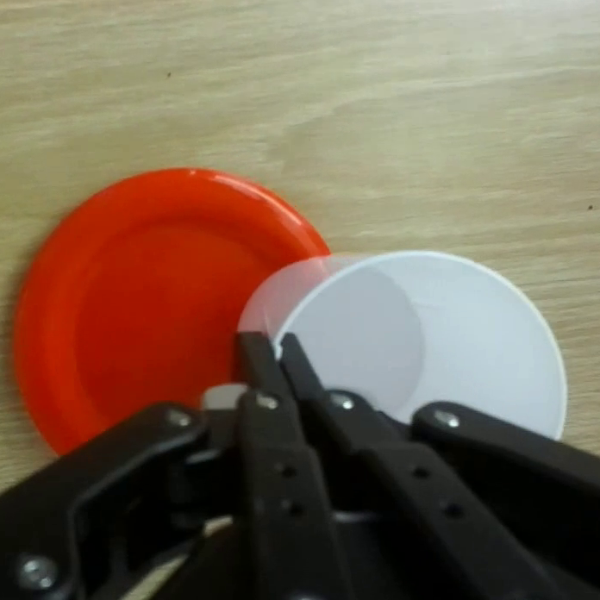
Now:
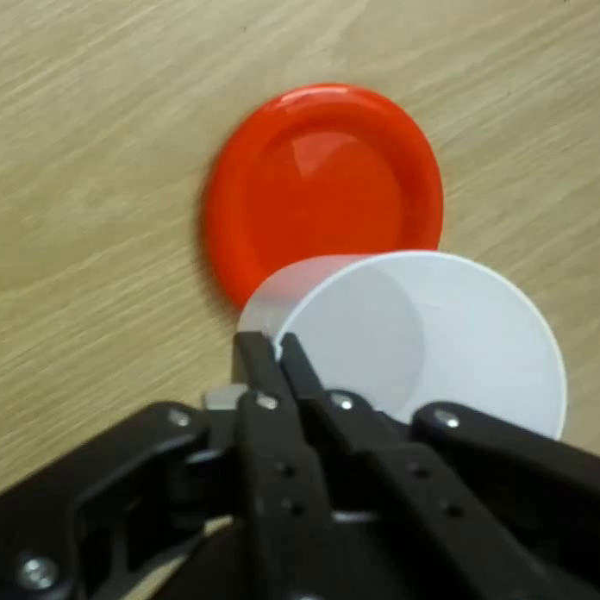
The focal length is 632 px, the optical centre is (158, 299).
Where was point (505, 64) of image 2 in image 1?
[489, 251]
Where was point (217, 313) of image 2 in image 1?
[6, 399]
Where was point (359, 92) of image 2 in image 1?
[283, 206]
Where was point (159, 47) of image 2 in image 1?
[51, 53]
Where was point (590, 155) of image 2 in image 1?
hidden
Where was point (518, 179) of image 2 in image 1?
hidden
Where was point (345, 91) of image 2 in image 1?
[266, 198]
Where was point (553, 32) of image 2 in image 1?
[562, 238]
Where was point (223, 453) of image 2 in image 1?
on the gripper
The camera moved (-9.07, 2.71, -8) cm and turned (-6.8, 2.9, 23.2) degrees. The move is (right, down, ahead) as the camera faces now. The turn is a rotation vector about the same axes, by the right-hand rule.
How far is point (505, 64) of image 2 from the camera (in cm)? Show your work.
In image 1: (489, 251)
Lens distortion: small
With the camera's turn undone = (489, 251) rotated by (6.8, -2.9, -23.2) degrees = (398, 57)
Parallax in x = 398 - 505 = -107 px
Pixels from centre = 398 - 158 = 240 px
Depth = (focal length * move right - pixels from centre * move ahead) / parallax = (632 * (-9.07) - 240 * (-8)) / (-107) = (-5732.24 - (-1920)) / (-107) = -3812.24 / (-107) = 35.6 cm
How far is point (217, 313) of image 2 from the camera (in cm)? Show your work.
In image 1: (6, 399)
Lens distortion: small
With the camera's turn undone = (6, 399) rotated by (6.8, -2.9, -23.2) degrees = (12, 384)
Parallax in x = 12 - 217 = -205 px
Pixels from centre = 12 - 158 = -146 px
Depth = (focal length * move right - pixels from centre * move ahead) / parallax = (632 * (-9.07) - (-146) * (-8)) / (-205) = (-5732.24 - 1168) / (-205) = -6900.24 / (-205) = 33.7 cm
